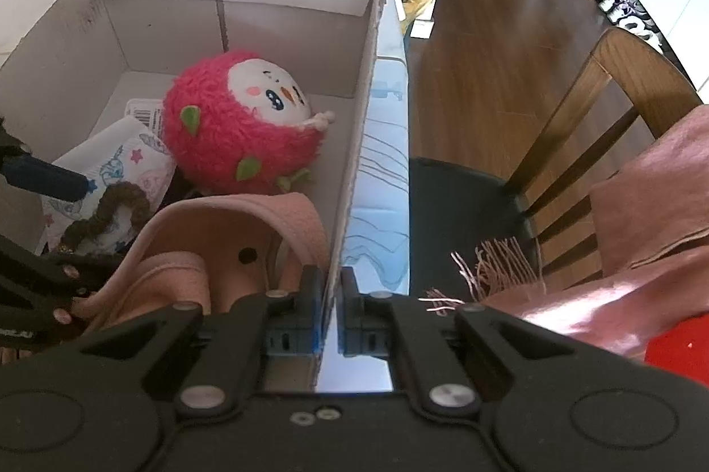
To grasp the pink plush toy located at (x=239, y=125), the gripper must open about 9 centimetres.
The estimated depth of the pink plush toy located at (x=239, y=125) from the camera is 21 centimetres.
